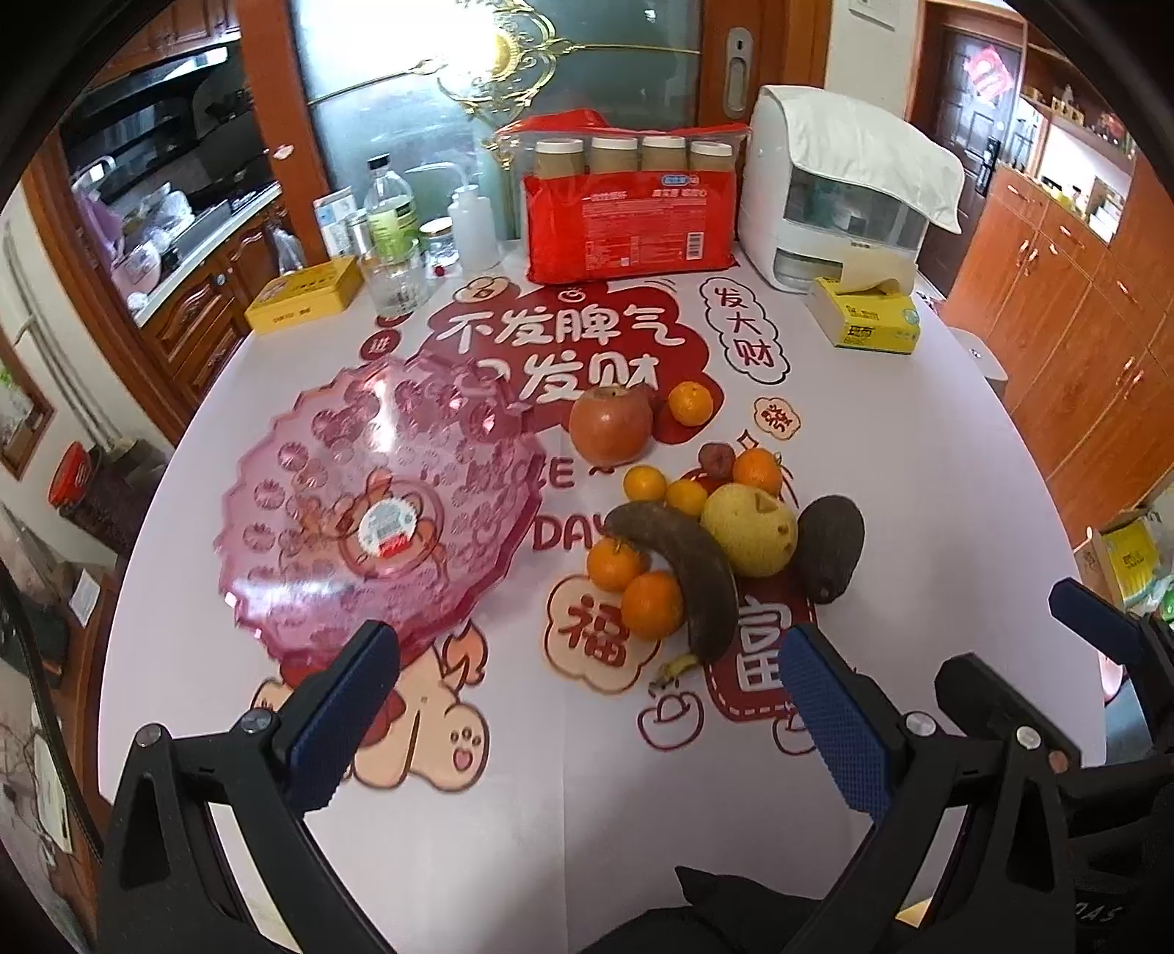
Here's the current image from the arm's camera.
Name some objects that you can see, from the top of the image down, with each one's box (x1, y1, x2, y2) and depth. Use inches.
- clear plastic bottle: [365, 155, 420, 262]; 19.8 in
- clear plastic bottle: [448, 186, 501, 277]; 21.8 in
- small glass jar: [346, 211, 426, 318]; 19.9 in
- small glass jar: [420, 216, 459, 277]; 23.0 in
- yellow tissue box: [246, 257, 362, 333]; 20.4 in
- yellow tissue box: [806, 278, 920, 354]; 17.2 in
- pink plastic fruit bowl: [216, 354, 544, 666]; 14.7 in
- orange tangerine: [668, 381, 715, 427]; 15.1 in
- red apple: [568, 385, 653, 467]; 13.7 in
- orange tangerine: [732, 448, 783, 496]; 13.0 in
- orange tangerine: [623, 465, 667, 502]; 13.5 in
- yellow pear: [701, 483, 798, 578]; 11.1 in
- dark green avocado: [792, 495, 865, 604]; 11.4 in
- brown banana: [604, 501, 739, 681]; 11.0 in
- orange tangerine: [586, 537, 648, 593]; 11.9 in
- orange tangerine: [621, 570, 684, 641]; 11.0 in

